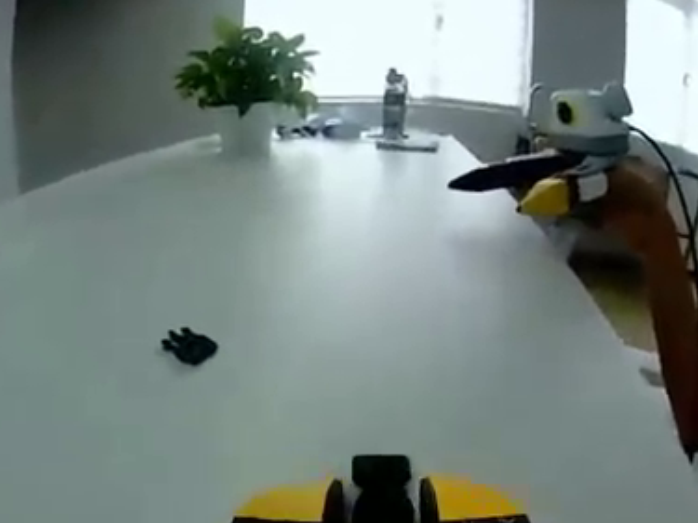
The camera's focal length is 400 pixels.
Along the camera's viewing axis, the spot at column 146, row 469 is 0.124 meters out.
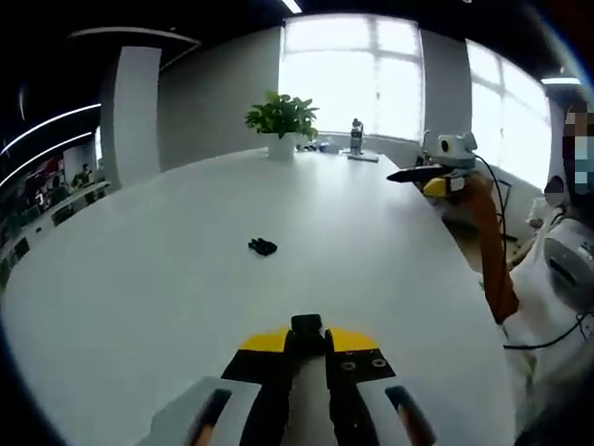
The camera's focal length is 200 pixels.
Along the camera's viewing axis, the spot at column 447, row 110 is 1.431 meters out.
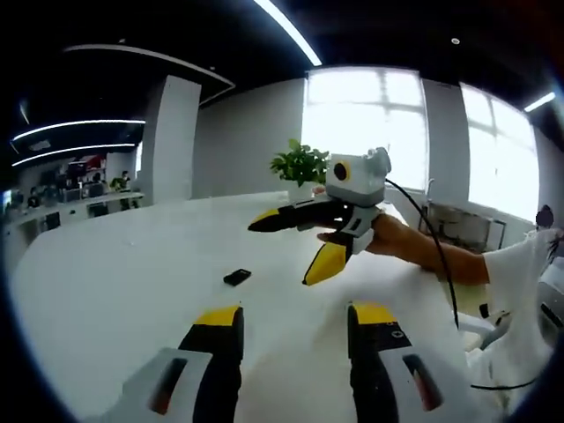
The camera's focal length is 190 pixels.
Along the camera's viewing axis, the spot at column 273, row 131 is 2.488 meters out.
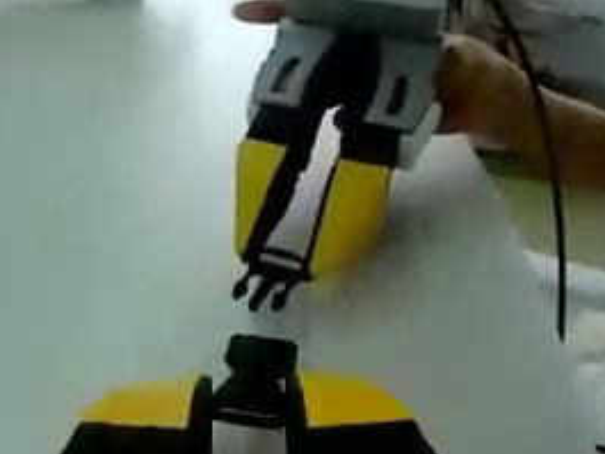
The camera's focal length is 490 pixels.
Along the camera's viewing axis, the spot at column 329, row 368 is 0.156 meters out.
